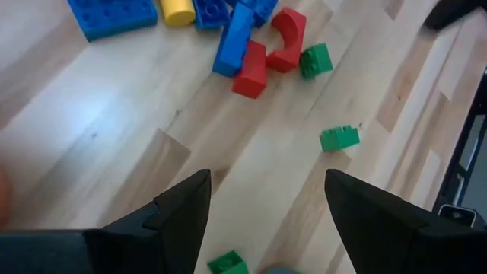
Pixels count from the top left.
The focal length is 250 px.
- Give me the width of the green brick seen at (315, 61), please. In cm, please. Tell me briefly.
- That'd be about 3cm.
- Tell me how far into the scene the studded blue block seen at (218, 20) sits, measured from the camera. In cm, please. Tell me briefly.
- I'd say 24cm.
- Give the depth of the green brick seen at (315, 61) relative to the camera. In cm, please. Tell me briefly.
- Its depth is about 28cm.
